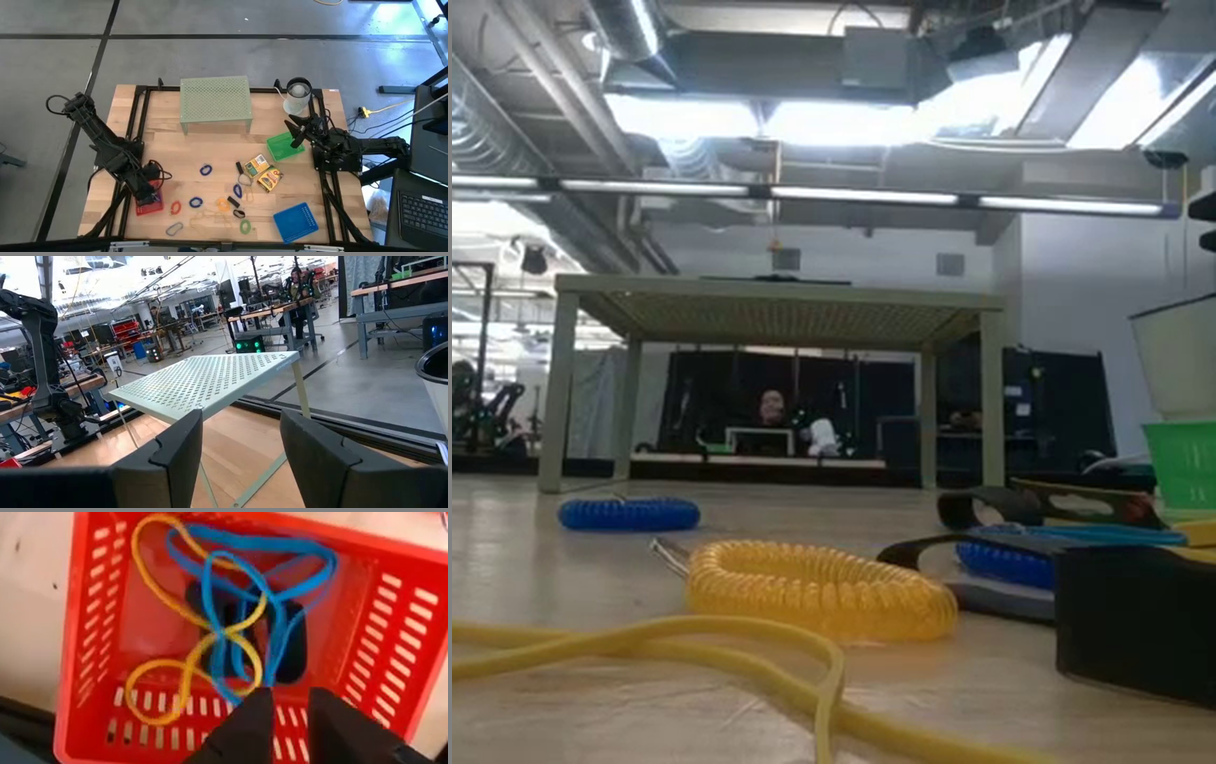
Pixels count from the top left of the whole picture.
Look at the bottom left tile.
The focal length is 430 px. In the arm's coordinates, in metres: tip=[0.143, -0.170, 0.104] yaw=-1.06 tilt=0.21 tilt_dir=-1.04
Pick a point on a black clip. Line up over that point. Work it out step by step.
Black clip: pixel (293, 654)
Spot straight below the gripper: (225, 604)
Gap right in the image ≈ 0.034 m
Gap up in the image ≈ -0.028 m
Image right, in the arm's axes = (cos(yaw), sin(yaw)) = (cos(-1.06), sin(-1.06)) = (0.489, -0.872)
Image up, in the arm's axes = (-sin(yaw), cos(yaw)) = (0.872, 0.489)
Move = gap right * image right + gap up * image up = 0.034 * (0.489, -0.872) + (-0.028) * (0.872, 0.489) = (-0.008, -0.043) m
Goal = tip + move = (0.143, -0.170) + (-0.008, -0.043) = (0.135, -0.213) m
Distance to move = sqrt((-0.008)^2 + (-0.043)^2) = 0.044 m
Lined up to begin with (within 0.02 m)? 0.044 >= 0.02, so no
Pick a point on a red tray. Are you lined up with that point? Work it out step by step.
Red tray: pixel (403, 607)
Spot straight below the gripper: (225, 604)
Gap right in the image ≈ 0.084 m
Gap up in the image ≈ -0.004 m
Image right, in the arm's axes = (cos(yaw), sin(yaw)) = (cos(-1.06), sin(-1.06)) = (0.489, -0.872)
Image up, in the arm's axes = (-sin(yaw), cos(yaw)) = (0.872, 0.489)
Move = gap right * image right + gap up * image up = 0.084 * (0.489, -0.872) + (-0.004) * (0.872, 0.489) = (0.038, -0.075) m
Goal = tip + move = (0.143, -0.170) + (0.038, -0.075) = (0.181, -0.245) m
Distance to move = sqrt(0.038^2 + (-0.075)^2) = 0.084 m
Lined up (within 0.02 m)? 0.084 >= 0.02, so no
